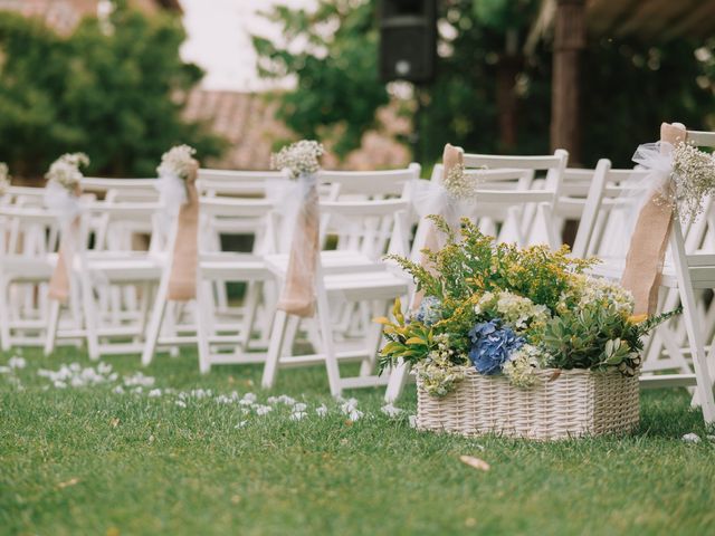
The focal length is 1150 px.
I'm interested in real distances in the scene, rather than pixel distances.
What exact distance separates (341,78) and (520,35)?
2.51 m

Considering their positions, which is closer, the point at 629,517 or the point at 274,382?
the point at 629,517

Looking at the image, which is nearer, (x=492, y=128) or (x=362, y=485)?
(x=362, y=485)

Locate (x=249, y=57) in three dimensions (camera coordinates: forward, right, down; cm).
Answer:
(1738, -163, -319)

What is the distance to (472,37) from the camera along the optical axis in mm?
15930

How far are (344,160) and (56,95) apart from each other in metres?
6.33

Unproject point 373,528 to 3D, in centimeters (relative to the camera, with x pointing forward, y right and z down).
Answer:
(296, 4, 67)

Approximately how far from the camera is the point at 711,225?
5.55 metres

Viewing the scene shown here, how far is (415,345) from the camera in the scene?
14.4 feet

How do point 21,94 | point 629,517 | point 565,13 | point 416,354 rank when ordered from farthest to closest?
point 21,94 → point 565,13 → point 416,354 → point 629,517

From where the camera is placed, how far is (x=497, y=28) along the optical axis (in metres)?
14.1

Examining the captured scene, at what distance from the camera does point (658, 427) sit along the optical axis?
459 cm

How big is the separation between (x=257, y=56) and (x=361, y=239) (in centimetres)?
887

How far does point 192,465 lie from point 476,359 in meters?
1.15

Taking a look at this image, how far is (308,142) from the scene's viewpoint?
554cm

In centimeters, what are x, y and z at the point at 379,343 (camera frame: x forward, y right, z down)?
(620, 12, 41)

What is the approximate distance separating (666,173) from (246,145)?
75.6 ft

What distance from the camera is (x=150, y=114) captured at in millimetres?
21141

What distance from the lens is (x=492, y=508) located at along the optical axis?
314 centimetres

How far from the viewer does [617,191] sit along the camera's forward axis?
5492mm

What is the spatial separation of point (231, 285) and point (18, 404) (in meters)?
14.7

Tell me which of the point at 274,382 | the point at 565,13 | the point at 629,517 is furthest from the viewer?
the point at 565,13

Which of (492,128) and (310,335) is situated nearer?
(310,335)
